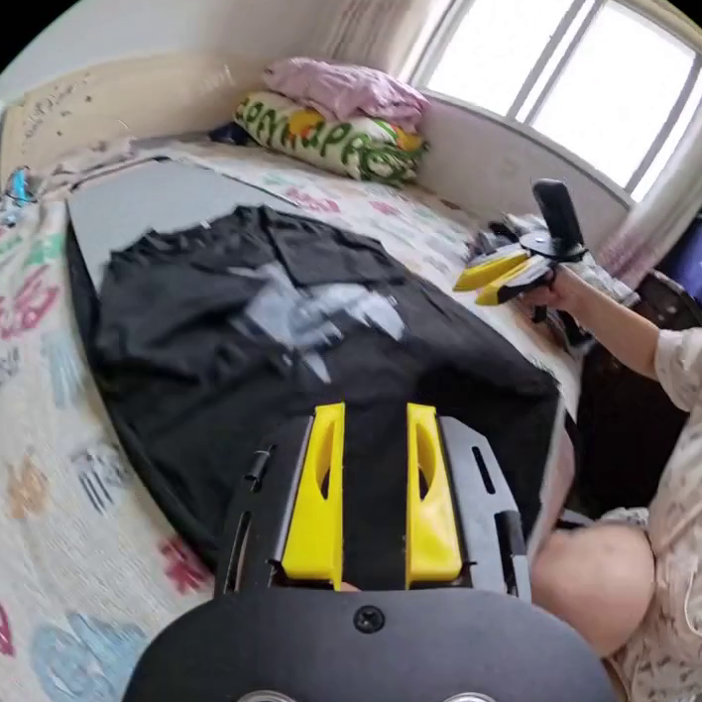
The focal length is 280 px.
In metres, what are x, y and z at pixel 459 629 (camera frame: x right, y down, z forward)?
(0.020, 0.052, 0.032)

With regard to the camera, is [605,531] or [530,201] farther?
[530,201]

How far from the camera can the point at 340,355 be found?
35.9 centimetres

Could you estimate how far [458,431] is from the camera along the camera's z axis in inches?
3.74

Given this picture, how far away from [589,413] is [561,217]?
0.889m

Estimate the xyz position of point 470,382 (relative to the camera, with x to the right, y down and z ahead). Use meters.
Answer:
(0.180, 0.043, 0.395)

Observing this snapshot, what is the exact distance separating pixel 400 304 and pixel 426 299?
75 mm

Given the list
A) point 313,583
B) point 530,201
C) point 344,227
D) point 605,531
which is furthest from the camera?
point 530,201

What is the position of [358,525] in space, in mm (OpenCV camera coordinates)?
(5, 156, 219)

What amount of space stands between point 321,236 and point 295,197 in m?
0.345

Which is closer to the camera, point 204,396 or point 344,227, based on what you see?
point 204,396

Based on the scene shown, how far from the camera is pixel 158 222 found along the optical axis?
0.515m

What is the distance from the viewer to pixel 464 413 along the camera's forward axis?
0.347m

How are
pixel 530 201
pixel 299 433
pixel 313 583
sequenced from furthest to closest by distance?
pixel 530 201
pixel 299 433
pixel 313 583

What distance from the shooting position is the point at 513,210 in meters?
1.338

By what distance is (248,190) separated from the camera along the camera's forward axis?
2.405 feet

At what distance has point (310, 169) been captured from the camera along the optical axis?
1.247m

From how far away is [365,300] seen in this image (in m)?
0.459

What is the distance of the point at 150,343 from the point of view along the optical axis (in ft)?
0.935

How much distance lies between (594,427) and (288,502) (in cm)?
113.0

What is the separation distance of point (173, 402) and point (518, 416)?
461 millimetres

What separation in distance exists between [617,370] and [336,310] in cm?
98.8

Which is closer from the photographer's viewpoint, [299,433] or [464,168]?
[299,433]
